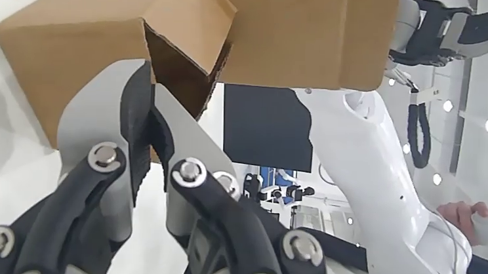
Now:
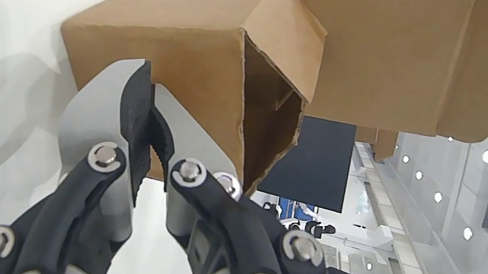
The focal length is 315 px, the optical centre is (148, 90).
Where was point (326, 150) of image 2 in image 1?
[292, 116]
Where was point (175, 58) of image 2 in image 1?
[97, 46]
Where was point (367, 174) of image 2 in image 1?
hidden
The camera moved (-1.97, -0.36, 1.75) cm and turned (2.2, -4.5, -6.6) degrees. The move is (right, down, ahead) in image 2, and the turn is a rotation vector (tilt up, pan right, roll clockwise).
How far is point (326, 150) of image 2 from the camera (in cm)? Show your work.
Match in image 1: (292, 116)
Lens distortion: small
Corrected for the turn = (292, 116) rotated by (-2.2, 4.5, 6.6) degrees = (319, 148)
Shift in x = 319 - 326 = -7 px, too small to triangulate
Depth by eye ≈ 106.1 cm
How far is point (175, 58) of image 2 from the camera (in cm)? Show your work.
Match in image 1: (97, 46)
Lens distortion: small
Corrected for the turn = (97, 46) rotated by (-2.2, 4.5, 6.6) degrees = (127, 55)
Shift in x = 127 - 175 = -48 px
Pixels from centre = 127 - 148 = -21 px
Depth = (focal length · move right - pixels from centre · move ahead) / shift = (315 · (-1.97) - (-21) · 1.75) / (-48) = (-620.55 - (-36.75)) / (-48) = -583.8 / (-48) = 12.2 cm
